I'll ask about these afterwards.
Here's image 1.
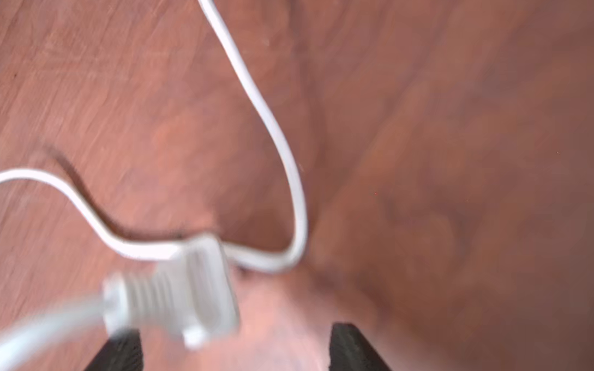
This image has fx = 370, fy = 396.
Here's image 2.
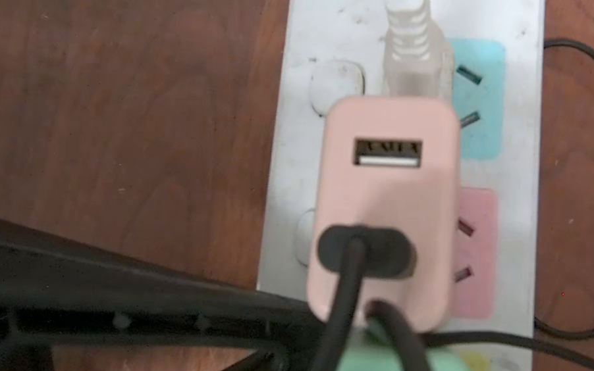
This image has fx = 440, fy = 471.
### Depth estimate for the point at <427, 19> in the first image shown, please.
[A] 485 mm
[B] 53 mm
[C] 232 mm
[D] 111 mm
[D]

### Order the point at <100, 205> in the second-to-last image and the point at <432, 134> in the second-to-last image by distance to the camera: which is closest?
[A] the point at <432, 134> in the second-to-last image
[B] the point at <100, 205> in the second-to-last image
[A]

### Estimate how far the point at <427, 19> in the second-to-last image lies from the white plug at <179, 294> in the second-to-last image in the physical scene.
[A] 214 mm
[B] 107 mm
[B]

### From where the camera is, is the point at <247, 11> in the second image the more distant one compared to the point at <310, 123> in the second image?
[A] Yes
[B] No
[A]

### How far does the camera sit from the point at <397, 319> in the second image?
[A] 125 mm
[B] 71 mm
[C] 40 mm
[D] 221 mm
[B]

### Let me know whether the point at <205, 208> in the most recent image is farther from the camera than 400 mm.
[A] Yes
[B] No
[B]

